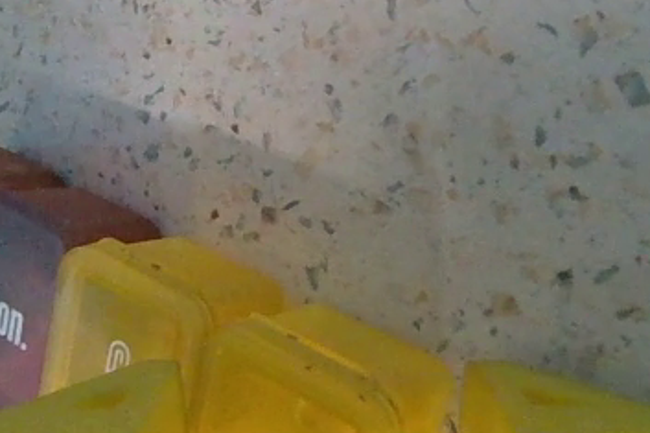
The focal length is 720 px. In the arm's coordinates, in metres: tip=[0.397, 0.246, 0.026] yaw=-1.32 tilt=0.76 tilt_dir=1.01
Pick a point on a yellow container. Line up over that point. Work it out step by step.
Yellow container: pixel (319, 408)
Spot straight below the gripper: (322, 396)
Offset right in the image ≈ 0.003 m
Offset up in the image ≈ 0.001 m
Image right, in the arm's axes = (cos(yaw), sin(yaw)) = (cos(-1.32), sin(-1.32)) = (0.248, -0.969)
Image up, in the arm's axes = (-sin(yaw), cos(yaw)) = (0.969, 0.248)
Move = offset right · image right + offset up · image up = 0.003 · (0.248, -0.969) + 0.001 · (0.969, 0.248) = (0.002, -0.003) m
Target = tip + move = (0.397, 0.246) + (0.002, -0.003) = (0.399, 0.243) m
Distance to move = √(0.002² + (-0.003)²) = 0.004 m
Lined up to begin with (within 0.02 m)? 0.004 < 0.02, so yes
